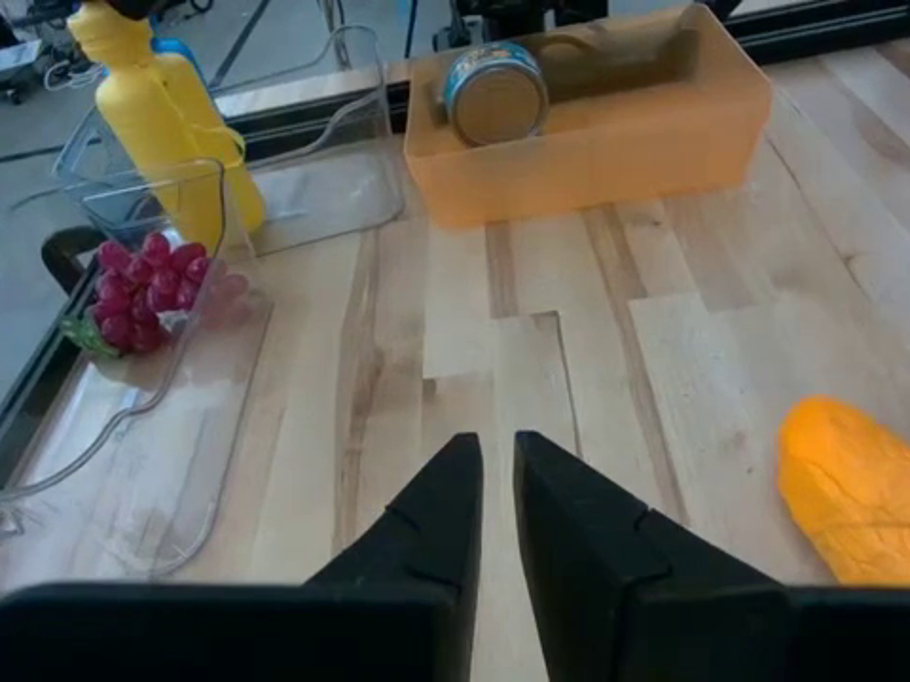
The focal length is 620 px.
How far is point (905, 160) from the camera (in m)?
0.427
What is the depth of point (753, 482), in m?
0.291
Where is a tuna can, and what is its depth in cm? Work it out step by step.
Position in the image: (497, 101)
Edge pixels: (443, 101), (544, 84)
Size in pixels = sqrt((544 - 443)^2 + (101 - 84)^2) = 102 px
Real size ≈ 8.2 cm
Depth = focal length * real size / size in pixels = 620 * 8.2 / 102 = 49.8 cm
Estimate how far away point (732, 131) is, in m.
0.415
